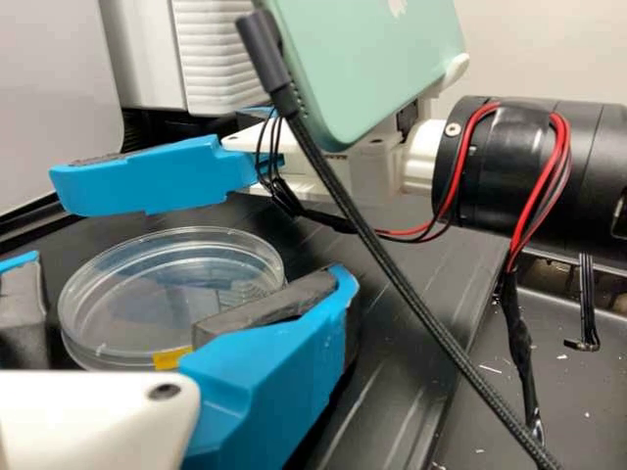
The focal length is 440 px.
Question: What depth does the camera see pixel (x=479, y=198) at in mm?
Answer: 164 mm

Question: Quick one: depth of pixel (x=173, y=246) in mm?
Answer: 218 mm

Question: How far off is pixel (x=403, y=81) from whoever took this picture in mm?
Answer: 157 mm

Question: Looking at this photo, is pixel (x=369, y=368) or pixel (x=546, y=334) farther from where the picture was taken?
Answer: Pixel (x=546, y=334)

Question: distance from camera to pixel (x=195, y=24) in mm?
Answer: 325 mm

Question: How far back from the lens is pixel (x=588, y=263) in mm?
Answer: 255 mm

